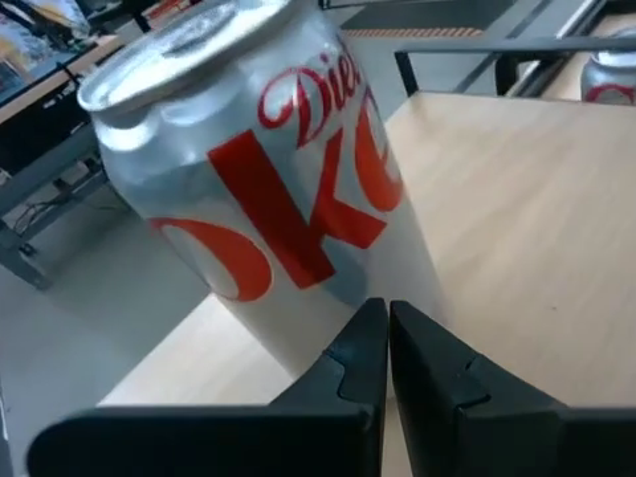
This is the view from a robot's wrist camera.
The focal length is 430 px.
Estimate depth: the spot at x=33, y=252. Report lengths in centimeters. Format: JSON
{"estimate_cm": 289.9}

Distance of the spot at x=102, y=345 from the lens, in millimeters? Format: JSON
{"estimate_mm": 1947}

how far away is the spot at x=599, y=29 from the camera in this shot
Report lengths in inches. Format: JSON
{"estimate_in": 19.8}

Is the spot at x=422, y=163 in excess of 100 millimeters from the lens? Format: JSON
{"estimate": true}

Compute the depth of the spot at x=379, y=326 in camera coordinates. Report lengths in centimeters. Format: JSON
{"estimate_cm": 8.7}

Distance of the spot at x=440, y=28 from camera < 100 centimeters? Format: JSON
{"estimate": false}

